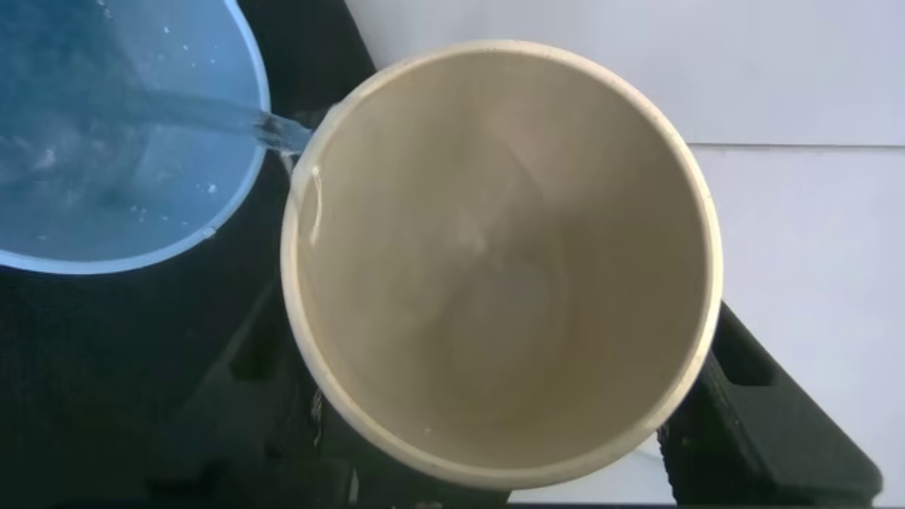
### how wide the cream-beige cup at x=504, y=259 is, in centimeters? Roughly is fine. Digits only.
7

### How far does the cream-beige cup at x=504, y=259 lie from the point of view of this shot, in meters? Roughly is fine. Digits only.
0.12

